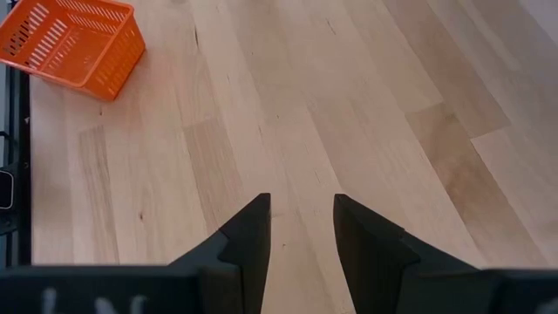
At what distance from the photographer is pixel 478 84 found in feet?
0.99

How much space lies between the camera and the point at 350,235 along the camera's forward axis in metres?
0.09

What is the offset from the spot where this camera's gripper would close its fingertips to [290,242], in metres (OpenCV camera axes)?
(0.003, 0.064, 0.164)

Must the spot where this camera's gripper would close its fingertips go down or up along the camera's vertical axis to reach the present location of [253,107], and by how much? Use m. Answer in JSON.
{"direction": "up", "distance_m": 0.075}

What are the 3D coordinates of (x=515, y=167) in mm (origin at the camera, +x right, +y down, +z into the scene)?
(229, 9, 268)

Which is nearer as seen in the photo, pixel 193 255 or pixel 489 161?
pixel 193 255

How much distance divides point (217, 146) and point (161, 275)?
28.8 centimetres

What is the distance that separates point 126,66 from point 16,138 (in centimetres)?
15.8

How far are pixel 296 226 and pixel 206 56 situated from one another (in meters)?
0.24

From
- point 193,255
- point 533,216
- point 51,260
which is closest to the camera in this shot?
point 193,255

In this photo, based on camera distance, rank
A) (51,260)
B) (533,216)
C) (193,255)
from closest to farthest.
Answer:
(193,255) < (533,216) < (51,260)

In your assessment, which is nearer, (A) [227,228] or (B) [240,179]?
(A) [227,228]

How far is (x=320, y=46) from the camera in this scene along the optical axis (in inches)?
13.44

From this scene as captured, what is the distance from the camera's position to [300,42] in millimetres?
347

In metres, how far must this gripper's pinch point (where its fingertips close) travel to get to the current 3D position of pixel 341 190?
0.18

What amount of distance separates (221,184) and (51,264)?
0.19m

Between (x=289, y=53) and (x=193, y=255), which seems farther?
(x=289, y=53)

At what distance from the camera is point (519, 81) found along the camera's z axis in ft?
0.98

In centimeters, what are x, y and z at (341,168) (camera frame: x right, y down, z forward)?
(6.6, 1.2, 29.2)

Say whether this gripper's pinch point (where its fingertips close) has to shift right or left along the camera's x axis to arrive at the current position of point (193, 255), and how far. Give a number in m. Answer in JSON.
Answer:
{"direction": "left", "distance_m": 0.028}

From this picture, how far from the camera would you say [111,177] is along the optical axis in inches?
12.41

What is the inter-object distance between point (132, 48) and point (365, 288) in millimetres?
368

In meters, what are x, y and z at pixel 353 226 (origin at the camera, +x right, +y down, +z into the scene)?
(0.023, 0.020, 0.083)

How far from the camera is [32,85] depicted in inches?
14.72

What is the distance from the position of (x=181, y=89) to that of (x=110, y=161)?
0.12 m

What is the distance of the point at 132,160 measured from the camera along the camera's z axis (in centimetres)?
32.0

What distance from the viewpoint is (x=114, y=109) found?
346 mm
